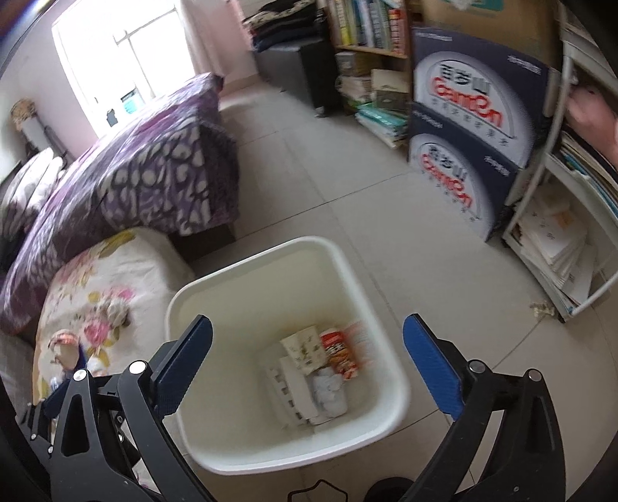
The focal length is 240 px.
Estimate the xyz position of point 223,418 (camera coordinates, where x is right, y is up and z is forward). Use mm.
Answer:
(-109, -210, 233)

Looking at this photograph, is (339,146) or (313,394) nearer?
(313,394)

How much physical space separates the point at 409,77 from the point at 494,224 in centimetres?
45.1

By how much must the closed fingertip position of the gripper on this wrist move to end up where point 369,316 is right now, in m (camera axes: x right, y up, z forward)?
(0.054, -0.022, 0.079)

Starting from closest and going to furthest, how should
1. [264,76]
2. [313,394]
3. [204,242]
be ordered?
[313,394] → [204,242] → [264,76]

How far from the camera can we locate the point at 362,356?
36.0 cm

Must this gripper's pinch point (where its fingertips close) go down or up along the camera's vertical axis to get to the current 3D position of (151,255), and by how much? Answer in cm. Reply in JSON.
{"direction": "up", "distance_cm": 3.1}

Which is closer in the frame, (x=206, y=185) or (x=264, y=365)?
(x=264, y=365)

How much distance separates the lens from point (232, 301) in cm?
29.6

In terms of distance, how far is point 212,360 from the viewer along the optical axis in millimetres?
288

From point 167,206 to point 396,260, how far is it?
1.716ft

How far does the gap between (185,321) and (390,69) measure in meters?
1.08

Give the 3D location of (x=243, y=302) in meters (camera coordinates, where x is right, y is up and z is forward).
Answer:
(-0.087, -0.066, 0.305)

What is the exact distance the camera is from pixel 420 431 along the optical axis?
1.036 feet

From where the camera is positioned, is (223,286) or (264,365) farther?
(264,365)

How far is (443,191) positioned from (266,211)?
530 millimetres

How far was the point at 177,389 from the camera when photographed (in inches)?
2.65

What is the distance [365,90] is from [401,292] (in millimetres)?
757

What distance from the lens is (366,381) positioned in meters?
0.37

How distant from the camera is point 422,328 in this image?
0.09 meters

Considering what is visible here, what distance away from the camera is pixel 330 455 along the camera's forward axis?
0.14 m

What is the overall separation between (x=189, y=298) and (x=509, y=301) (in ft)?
2.09

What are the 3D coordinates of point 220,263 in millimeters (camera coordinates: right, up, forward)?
(-244, -30, 627)

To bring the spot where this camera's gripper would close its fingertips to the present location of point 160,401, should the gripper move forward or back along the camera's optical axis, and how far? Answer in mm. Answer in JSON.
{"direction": "back", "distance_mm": 74}

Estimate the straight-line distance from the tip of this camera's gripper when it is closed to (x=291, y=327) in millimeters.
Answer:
294

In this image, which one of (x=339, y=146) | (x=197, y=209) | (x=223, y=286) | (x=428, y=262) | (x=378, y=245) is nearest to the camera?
(x=223, y=286)

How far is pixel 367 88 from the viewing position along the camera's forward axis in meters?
0.74
